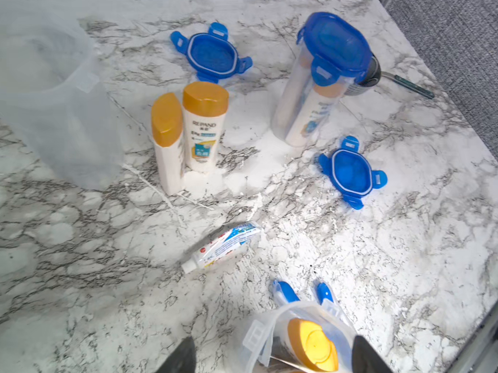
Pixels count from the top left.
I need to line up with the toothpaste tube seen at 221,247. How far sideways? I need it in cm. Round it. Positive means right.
-5

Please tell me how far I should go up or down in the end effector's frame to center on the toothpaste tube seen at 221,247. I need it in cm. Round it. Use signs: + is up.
-7

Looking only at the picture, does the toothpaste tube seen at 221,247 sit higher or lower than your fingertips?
higher

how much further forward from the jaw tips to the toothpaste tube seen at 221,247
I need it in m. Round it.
0.17

